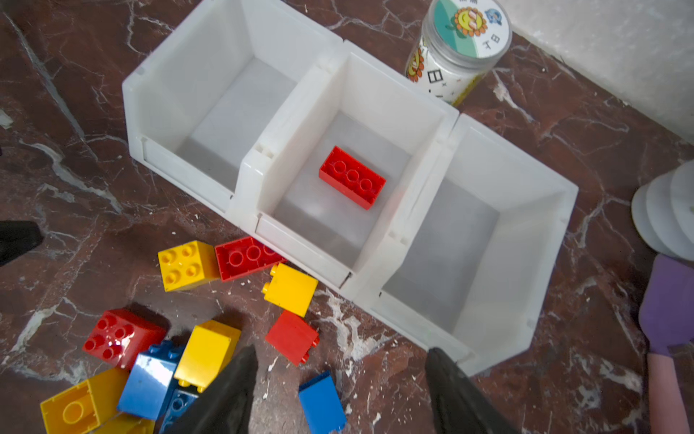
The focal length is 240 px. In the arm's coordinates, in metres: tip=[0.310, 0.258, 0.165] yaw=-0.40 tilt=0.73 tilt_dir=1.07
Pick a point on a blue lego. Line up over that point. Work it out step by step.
Blue lego: at (324, 412)
Spot straight below the gripper: (326, 315)
Gap right in the image ≈ -0.002 m
Gap up in the image ≈ -0.073 m
Image right, in the arm's axes = (cos(yaw), sin(yaw)) = (cos(-0.40), sin(-0.40)) = (0.921, -0.389)
Image up, in the arm's axes = (-sin(yaw), cos(yaw)) = (0.389, 0.921)
Move = gap right × image right + gap up × image up = -0.002 × (0.921, -0.389) + (-0.073) × (0.389, 0.921) = (-0.030, -0.066) m
Goal = tip + move = (0.310, 0.258) + (-0.030, -0.066) = (0.280, 0.192) m
Length of the move = √((-0.030)² + (-0.066)²) = 0.072 m
Lined up before the move (within 0.02 m)? 0.072 ≥ 0.02, so no
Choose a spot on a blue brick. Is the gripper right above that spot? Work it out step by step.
Blue brick: at (179, 401)
Spot straight below the gripper: (326, 315)
Gap right in the image ≈ -0.120 m
Gap up in the image ≈ -0.060 m
Image right, in the arm's axes = (cos(yaw), sin(yaw)) = (cos(-0.40), sin(-0.40)) = (0.921, -0.389)
Image up, in the arm's axes = (-sin(yaw), cos(yaw)) = (0.389, 0.921)
Move = gap right × image right + gap up × image up = -0.120 × (0.921, -0.389) + (-0.060) × (0.389, 0.921) = (-0.134, -0.009) m
Goal = tip + move = (0.310, 0.258) + (-0.134, -0.009) = (0.176, 0.249) m
Length of the move = √((-0.134)² + (-0.009)²) = 0.134 m
Lined up (within 0.02 m)? 0.134 ≥ 0.02, so no
